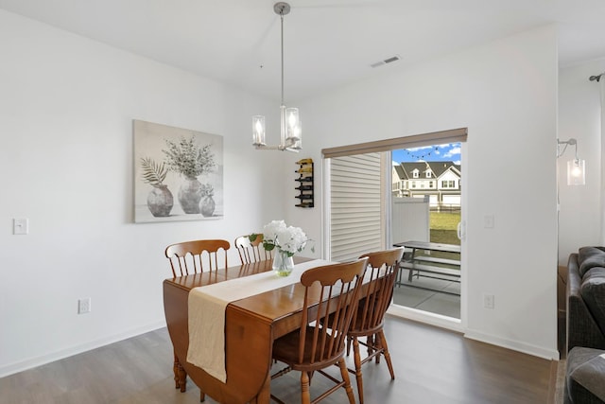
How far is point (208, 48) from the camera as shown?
2.99 metres

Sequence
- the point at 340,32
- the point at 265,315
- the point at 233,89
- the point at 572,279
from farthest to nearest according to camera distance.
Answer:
the point at 233,89
the point at 340,32
the point at 572,279
the point at 265,315

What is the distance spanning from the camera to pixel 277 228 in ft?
7.03

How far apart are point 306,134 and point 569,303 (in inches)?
128

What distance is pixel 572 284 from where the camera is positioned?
2.14 m

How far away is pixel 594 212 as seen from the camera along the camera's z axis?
3.14 meters

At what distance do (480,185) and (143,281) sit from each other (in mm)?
3350

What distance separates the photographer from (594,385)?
4.22 feet

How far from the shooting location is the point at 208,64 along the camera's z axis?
3.34 meters

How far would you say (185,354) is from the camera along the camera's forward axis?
1.93 m

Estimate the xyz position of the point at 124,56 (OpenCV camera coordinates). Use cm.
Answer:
(-168, -138, 301)

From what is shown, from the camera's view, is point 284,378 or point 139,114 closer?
point 284,378

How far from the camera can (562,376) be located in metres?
2.24

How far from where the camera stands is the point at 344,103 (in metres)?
3.92

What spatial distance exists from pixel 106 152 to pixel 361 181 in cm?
309

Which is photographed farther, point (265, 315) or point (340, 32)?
point (340, 32)

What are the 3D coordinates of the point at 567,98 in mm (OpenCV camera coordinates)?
(2703, -1050, 3244)

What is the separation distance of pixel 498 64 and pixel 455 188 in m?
1.22

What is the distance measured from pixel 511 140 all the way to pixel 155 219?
133 inches

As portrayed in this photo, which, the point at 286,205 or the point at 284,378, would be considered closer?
the point at 284,378

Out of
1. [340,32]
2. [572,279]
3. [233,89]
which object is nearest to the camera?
[572,279]

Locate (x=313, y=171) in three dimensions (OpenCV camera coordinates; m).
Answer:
(0.15, -0.40, 4.26)

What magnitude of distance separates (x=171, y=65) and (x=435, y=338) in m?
3.76
